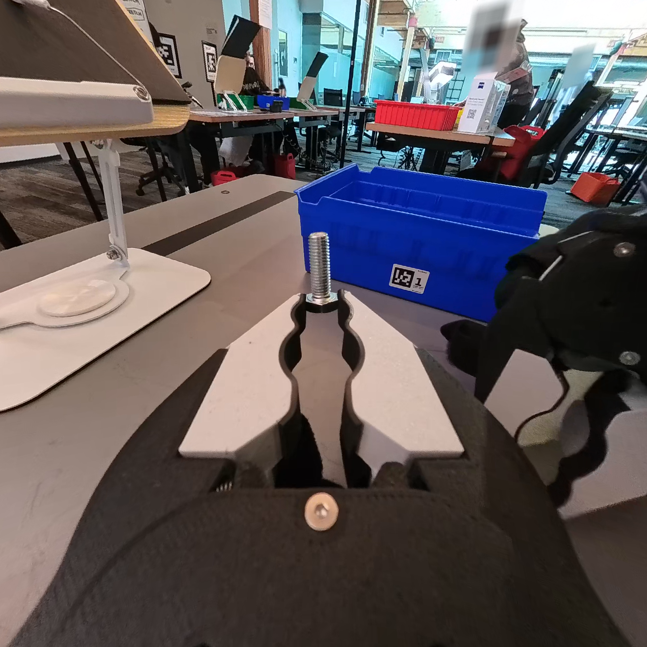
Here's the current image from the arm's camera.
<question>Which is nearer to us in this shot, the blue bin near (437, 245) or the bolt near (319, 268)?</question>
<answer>The bolt is nearer.</answer>
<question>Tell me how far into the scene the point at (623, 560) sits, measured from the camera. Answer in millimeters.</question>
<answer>About 150 millimeters from the camera.</answer>
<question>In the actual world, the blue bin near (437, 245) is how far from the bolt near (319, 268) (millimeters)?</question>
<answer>It comes to 191 millimeters.</answer>
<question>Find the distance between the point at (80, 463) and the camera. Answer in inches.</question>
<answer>Approximately 6.7 inches.</answer>
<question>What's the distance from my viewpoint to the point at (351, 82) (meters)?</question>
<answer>It's roughly 2.949 meters from the lens.</answer>
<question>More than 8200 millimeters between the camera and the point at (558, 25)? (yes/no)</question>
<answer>No.</answer>
